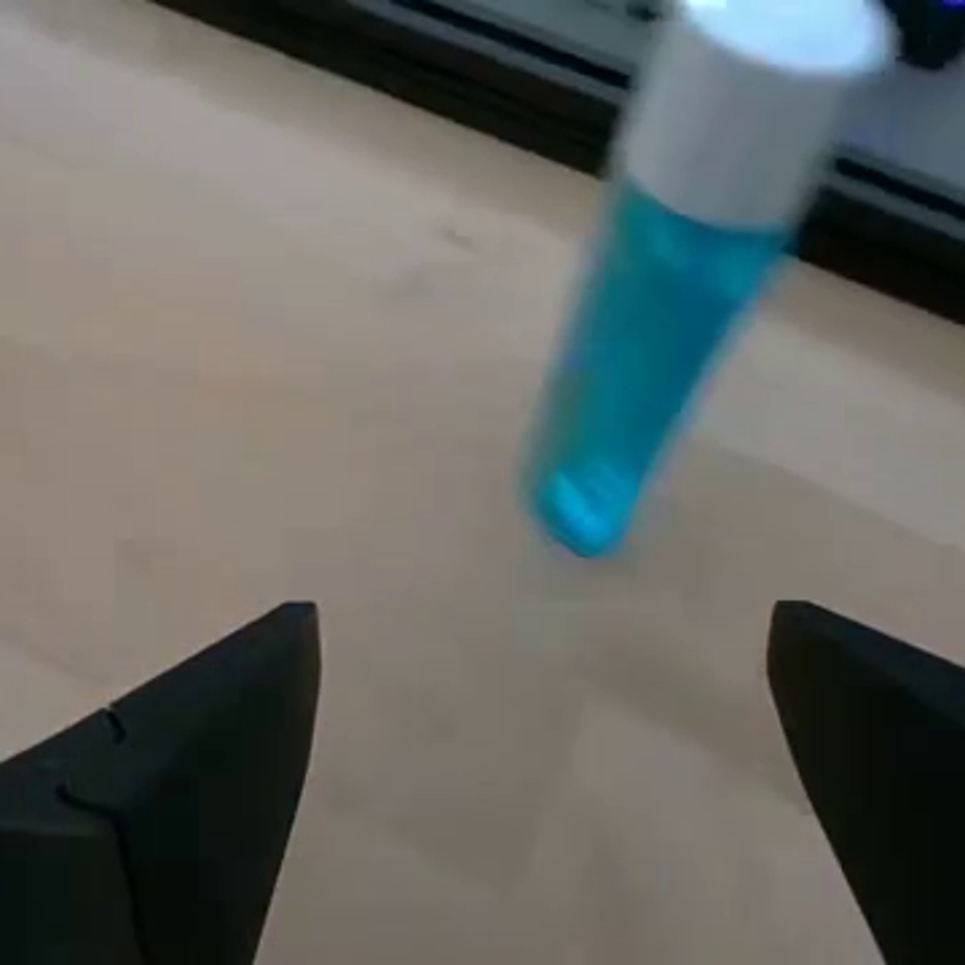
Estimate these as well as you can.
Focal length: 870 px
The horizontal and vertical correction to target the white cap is 1.9 centimetres to the right and 6.5 centimetres up.
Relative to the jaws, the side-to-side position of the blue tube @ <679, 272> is 1.6 centimetres to the right.
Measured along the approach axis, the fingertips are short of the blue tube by 1.4 centimetres.
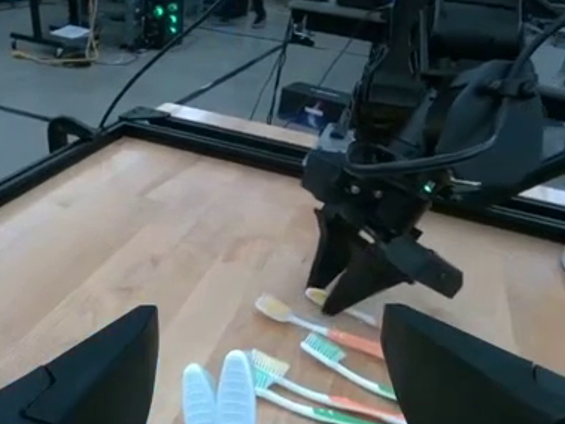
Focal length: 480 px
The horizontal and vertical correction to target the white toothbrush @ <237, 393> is 0.5 centimetres to the left and 5.4 centimetres down.
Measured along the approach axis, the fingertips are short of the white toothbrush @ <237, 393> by 4.3 centimetres.
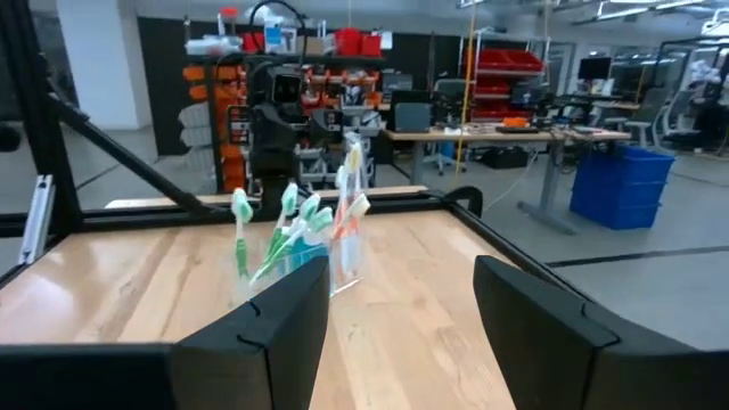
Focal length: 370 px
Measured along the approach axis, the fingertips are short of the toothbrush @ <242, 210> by 20.6 centimetres.
